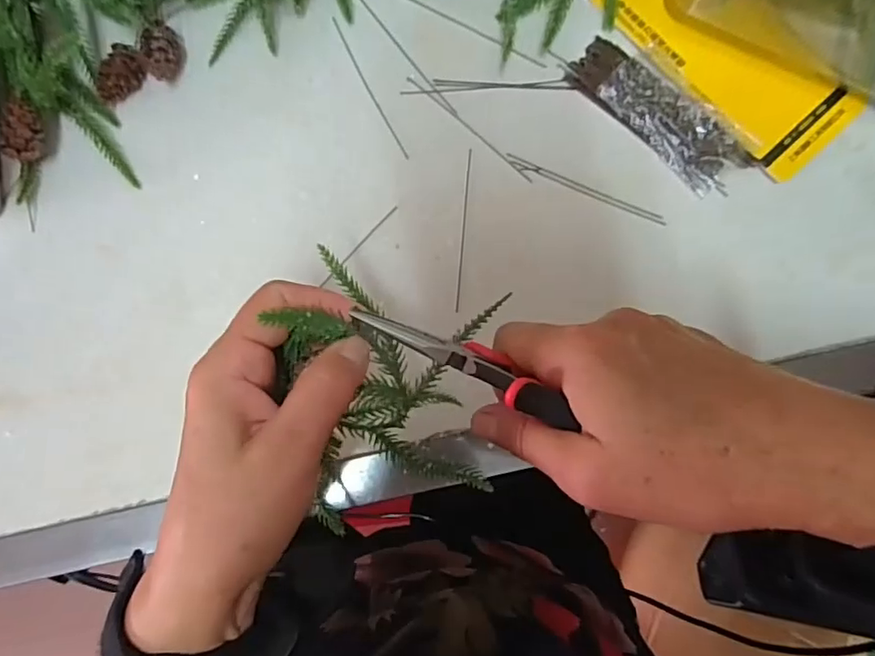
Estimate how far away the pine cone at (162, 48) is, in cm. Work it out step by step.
Opposite edges: (162, 21), (162, 82)
Physical size ≈ 3.6 cm
Size in the image = 82 − 21 = 61 px
Focal length ≈ 570 px
Depth = focal length × physical size ÷ size in the image = 570 × 3.6 ÷ 61 = 33.6 cm
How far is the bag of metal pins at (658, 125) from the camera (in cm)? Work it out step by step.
Opposite edges: (593, 40), (742, 168)
Physical size ≈ 11.8 cm
Size in the image = √((742 − 593)² + (168 − 40)²) = 196 px
Depth = focal length × physical size ÷ size in the image = 570 × 11.8 ÷ 196 = 34.3 cm
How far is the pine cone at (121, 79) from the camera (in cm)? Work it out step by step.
Opposite edges: (115, 43), (115, 107)
Physical size ≈ 3.9 cm
Size in the image = 107 − 43 = 64 px
Depth = focal length × physical size ÷ size in the image = 570 × 3.9 ÷ 64 = 34.7 cm
